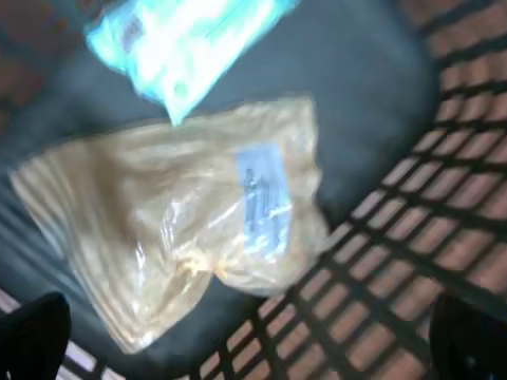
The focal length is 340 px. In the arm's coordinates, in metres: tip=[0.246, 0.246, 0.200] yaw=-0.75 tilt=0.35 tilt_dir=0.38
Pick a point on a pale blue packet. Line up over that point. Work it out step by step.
Pale blue packet: pixel (172, 42)
Going straight down, the gripper lands at: (211, 210)
Offset right in the picture: about -0.024 m
Offset up in the picture: about 0.113 m
Picture right, in the arm's axes = (cos(yaw), sin(yaw)) = (cos(-0.75), sin(-0.75)) = (0.732, -0.682)
Picture up, in the arm's axes = (-sin(yaw), cos(yaw)) = (0.682, 0.732)
Move = offset right * picture right + offset up * picture up = -0.024 * (0.732, -0.682) + 0.113 * (0.682, 0.732) = (0.059, 0.099) m
New position = tip + move = (0.246, 0.246) + (0.059, 0.099) = (0.305, 0.345) m
Length of the move = sqrt(0.059^2 + 0.099^2) = 0.115 m
Lined up before moving (within 0.02 m)? 0.115 >= 0.02, so no
